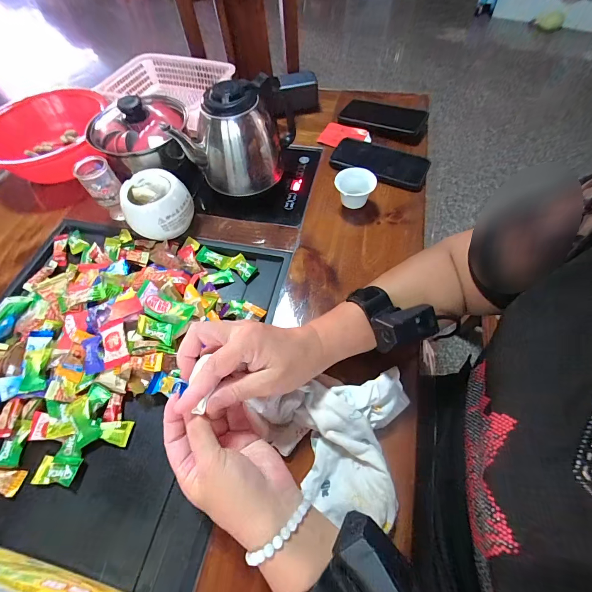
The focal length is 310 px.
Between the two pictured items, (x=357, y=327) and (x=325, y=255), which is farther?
(x=325, y=255)

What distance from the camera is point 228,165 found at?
512 millimetres

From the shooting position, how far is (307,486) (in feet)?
1.02

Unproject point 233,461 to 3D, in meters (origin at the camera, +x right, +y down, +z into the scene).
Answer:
(-0.050, 0.134, 0.252)

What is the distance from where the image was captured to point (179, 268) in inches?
18.21

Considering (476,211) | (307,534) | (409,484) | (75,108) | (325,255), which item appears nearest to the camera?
(307,534)

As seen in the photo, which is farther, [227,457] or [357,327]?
[357,327]

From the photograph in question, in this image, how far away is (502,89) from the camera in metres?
2.14

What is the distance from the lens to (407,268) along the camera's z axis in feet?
1.20

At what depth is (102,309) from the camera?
0.39 m

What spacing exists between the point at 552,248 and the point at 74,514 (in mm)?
555

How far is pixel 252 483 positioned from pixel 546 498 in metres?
0.20

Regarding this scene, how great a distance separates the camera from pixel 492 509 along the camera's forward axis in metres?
0.22

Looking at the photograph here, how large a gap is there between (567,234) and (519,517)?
0.836 feet

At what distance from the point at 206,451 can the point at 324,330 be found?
148 millimetres

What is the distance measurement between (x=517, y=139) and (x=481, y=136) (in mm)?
229

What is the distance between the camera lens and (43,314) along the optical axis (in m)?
0.39

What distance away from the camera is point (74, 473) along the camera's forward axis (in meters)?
0.34

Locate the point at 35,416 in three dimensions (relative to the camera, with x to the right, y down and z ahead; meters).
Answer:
(-0.307, 0.141, 0.369)

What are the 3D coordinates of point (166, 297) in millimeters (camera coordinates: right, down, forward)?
(-165, 2, 399)

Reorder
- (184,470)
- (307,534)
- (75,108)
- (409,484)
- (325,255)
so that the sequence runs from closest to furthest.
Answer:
1. (307,534)
2. (184,470)
3. (409,484)
4. (325,255)
5. (75,108)

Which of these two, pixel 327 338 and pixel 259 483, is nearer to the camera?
pixel 259 483

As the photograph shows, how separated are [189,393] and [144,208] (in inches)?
11.55
